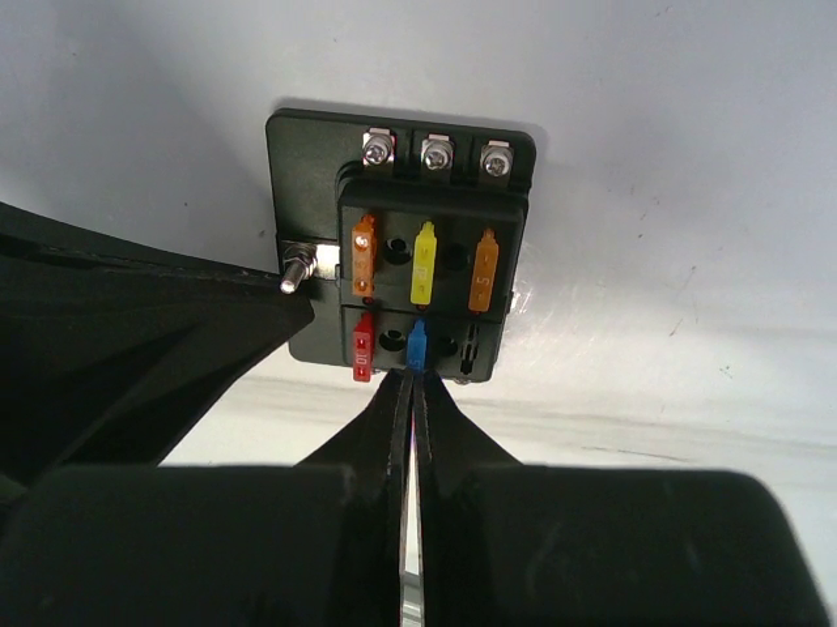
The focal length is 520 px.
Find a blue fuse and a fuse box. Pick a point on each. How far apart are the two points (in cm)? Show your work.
Blue fuse: pixel (416, 340), depth ≈ 13.9 cm
Fuse box: pixel (402, 212), depth ≈ 12.4 cm
Gap in the image plane ≈ 3.2 cm
Depth gap = 13.9 - 12.4 = 1.5 cm
Straight-line distance = √(gap in the image plane² + depth gap²) = √(3.2² + 1.5²) = 3.5 cm
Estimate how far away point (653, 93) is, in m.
0.122
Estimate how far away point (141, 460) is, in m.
0.129
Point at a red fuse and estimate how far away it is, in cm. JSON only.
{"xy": [364, 332], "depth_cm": 14.0}
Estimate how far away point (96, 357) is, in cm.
10.9
